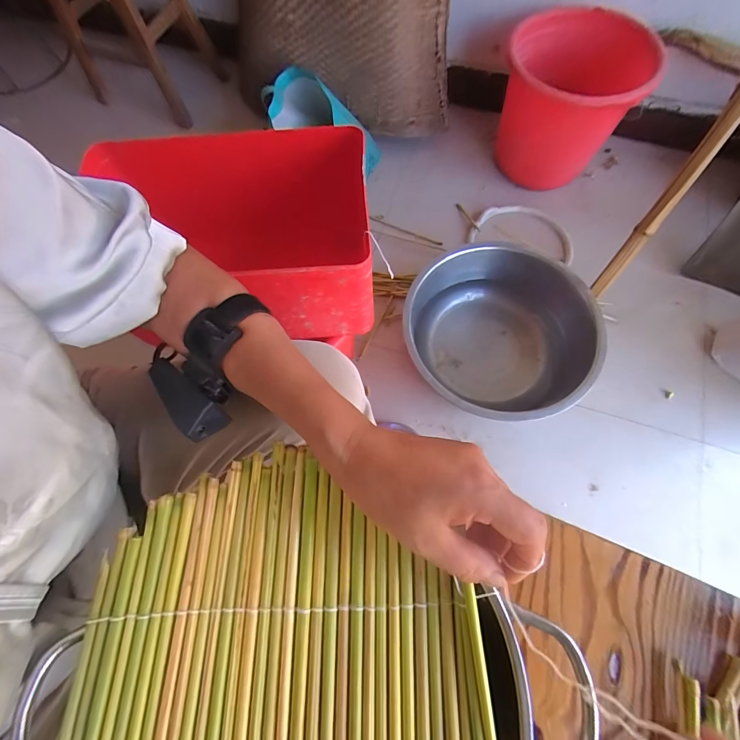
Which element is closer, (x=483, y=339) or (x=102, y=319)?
(x=102, y=319)

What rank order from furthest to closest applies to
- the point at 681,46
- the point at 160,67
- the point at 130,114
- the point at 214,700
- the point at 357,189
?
the point at 130,114 > the point at 160,67 > the point at 681,46 > the point at 357,189 > the point at 214,700

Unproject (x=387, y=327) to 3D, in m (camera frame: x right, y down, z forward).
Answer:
(0.042, -0.103, 0.860)

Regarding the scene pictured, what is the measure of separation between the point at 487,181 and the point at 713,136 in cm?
49.2

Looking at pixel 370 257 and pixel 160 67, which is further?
pixel 160 67

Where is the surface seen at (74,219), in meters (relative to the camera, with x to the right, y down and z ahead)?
(-0.165, -0.085, 0.204)

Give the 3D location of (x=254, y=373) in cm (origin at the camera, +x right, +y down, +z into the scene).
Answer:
(-7.7, 0.2, 24.4)

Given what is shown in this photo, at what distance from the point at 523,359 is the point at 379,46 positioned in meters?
0.84

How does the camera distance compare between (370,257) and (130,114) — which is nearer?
(370,257)

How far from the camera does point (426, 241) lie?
3.080 ft

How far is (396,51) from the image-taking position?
883 millimetres

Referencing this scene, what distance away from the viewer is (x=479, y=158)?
1.00 metres

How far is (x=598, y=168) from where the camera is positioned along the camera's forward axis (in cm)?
102.6

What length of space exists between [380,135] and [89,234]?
3.382 feet

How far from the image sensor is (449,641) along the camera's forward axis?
0.773 ft

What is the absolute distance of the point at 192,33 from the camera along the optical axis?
1.11 m

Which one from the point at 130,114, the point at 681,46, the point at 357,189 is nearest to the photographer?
the point at 357,189

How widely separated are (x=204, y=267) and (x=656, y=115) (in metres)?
1.37

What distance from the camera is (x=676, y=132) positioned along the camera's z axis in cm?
103.3

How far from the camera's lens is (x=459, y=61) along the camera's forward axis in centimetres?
103.1

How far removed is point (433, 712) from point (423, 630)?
0.145 feet

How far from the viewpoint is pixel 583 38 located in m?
0.85

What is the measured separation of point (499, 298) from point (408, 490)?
73.4cm
